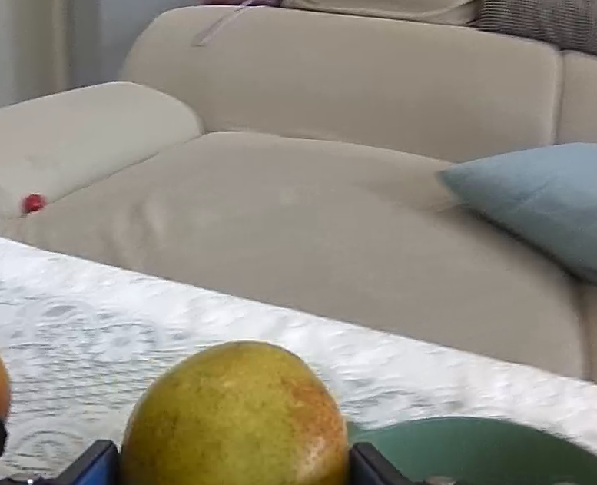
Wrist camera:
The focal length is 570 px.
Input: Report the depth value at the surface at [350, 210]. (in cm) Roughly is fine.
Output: 73 centimetres
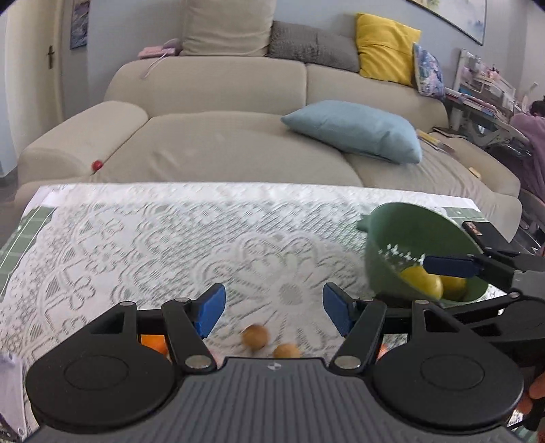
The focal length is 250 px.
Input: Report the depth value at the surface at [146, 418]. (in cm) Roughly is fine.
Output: 4 centimetres
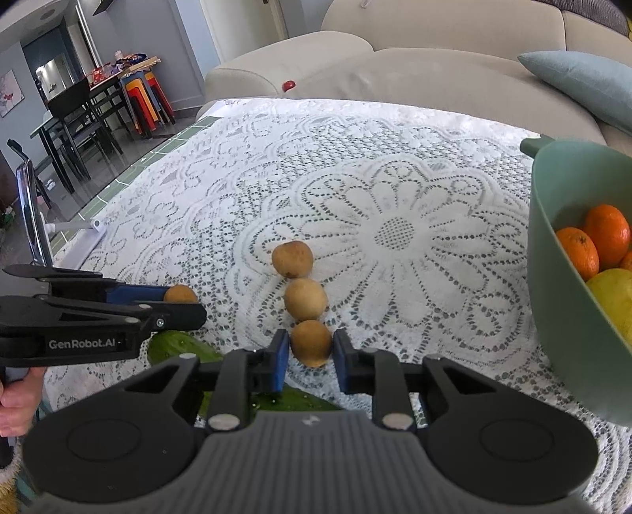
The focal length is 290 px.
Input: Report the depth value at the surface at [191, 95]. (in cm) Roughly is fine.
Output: 203 centimetres
